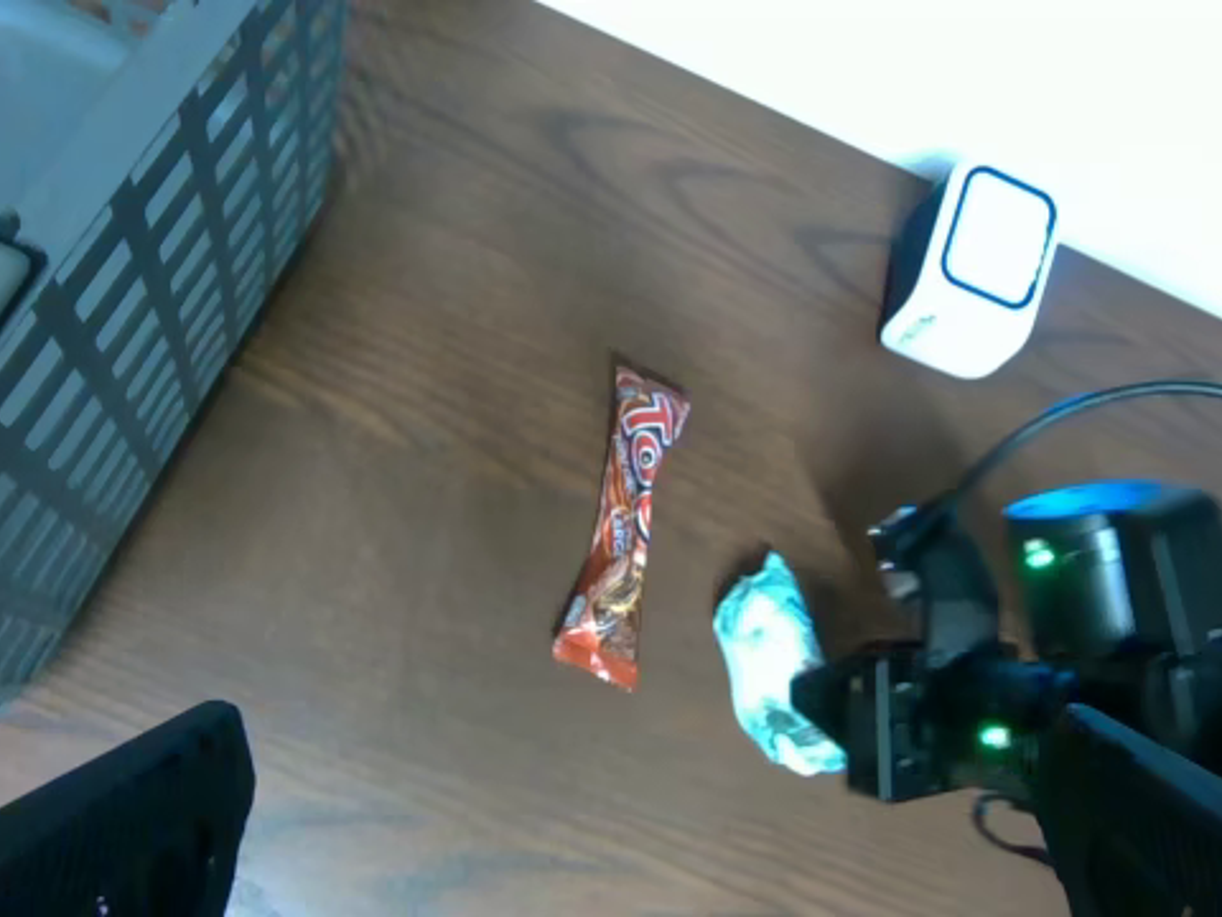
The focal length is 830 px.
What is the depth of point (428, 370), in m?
0.49
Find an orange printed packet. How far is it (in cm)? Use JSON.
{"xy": [594, 645], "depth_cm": 45.3}
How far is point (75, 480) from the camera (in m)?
0.29
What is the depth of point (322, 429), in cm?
46.2
